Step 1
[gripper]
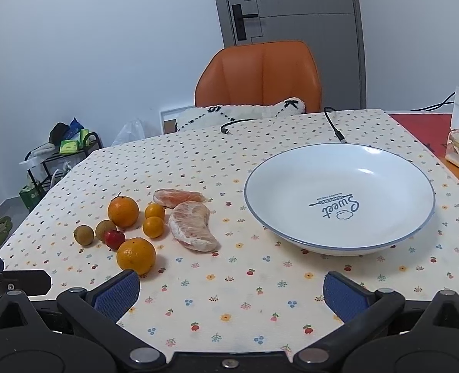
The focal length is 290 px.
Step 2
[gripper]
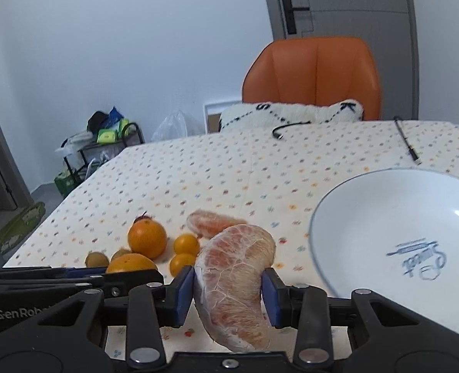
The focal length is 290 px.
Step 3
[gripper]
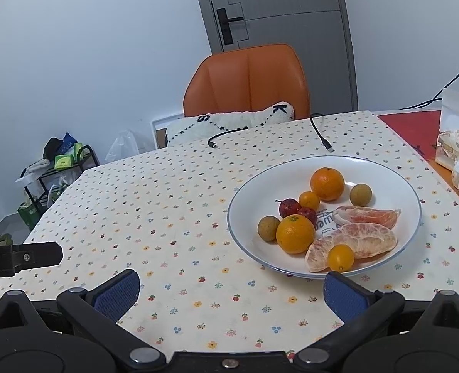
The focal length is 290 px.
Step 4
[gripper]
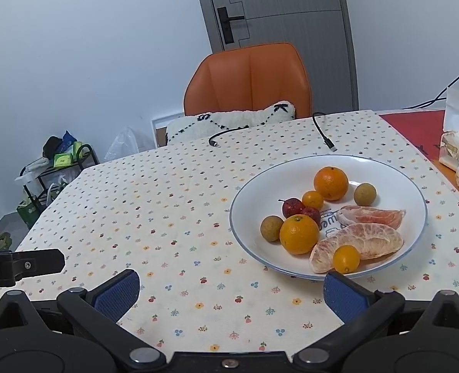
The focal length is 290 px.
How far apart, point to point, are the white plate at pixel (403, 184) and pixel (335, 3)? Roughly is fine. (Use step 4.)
About 169 cm.
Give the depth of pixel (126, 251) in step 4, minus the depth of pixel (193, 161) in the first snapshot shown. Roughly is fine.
-15 cm.
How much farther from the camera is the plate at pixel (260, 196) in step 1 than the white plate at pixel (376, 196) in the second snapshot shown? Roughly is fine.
5 cm.
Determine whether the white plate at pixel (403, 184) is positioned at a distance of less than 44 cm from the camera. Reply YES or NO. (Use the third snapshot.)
YES.
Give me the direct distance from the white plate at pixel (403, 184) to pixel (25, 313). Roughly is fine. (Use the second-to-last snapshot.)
About 34 cm.
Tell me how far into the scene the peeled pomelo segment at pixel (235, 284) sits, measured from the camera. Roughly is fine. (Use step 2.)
About 12 cm.
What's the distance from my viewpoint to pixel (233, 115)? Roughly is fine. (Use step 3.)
About 96 cm.
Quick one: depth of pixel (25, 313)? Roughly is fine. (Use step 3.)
About 6 cm.
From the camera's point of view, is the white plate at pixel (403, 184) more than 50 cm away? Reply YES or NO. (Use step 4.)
NO.
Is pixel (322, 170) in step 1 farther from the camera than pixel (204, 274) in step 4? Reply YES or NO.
YES.
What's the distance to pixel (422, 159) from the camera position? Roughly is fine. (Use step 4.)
About 36 cm.
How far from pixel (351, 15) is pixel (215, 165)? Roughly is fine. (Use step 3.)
About 156 cm.
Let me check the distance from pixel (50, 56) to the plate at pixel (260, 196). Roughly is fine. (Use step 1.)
About 208 cm.
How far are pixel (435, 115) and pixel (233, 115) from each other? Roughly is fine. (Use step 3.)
About 63 cm.
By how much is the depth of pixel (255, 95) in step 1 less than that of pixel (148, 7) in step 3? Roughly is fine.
45 cm.
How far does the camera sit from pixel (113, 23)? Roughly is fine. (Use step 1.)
About 154 cm.
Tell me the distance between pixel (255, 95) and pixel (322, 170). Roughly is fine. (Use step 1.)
About 74 cm.
